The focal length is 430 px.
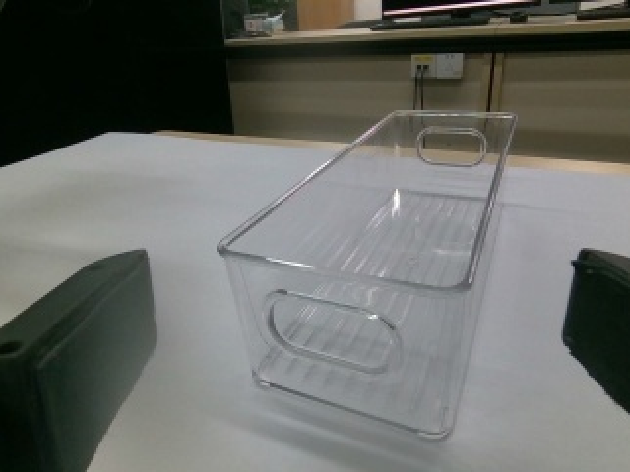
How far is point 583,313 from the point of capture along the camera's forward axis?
8.0 centimetres

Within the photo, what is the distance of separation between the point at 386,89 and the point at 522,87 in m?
0.450

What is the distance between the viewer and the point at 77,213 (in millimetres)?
416

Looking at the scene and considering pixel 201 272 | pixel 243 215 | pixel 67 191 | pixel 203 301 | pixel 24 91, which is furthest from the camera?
pixel 24 91

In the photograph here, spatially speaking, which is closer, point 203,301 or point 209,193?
point 203,301

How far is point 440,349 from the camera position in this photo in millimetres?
147

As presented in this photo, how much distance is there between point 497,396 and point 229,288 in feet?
0.553

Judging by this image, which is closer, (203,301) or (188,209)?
(203,301)

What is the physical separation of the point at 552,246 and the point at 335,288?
0.204m

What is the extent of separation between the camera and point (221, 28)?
4.536 ft

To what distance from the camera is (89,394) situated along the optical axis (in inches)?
2.50

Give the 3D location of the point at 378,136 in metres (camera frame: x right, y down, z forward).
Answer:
(0.050, -0.077, 0.331)

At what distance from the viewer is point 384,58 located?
149.4cm

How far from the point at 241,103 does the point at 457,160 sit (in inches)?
63.69

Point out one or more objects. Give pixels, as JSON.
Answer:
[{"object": "bin", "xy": [377, 266]}]

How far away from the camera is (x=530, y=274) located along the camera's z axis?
26.2 cm

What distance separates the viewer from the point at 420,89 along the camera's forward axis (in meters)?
1.496

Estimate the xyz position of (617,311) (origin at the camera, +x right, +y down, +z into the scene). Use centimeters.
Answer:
(5.2, 1.3, 7.2)
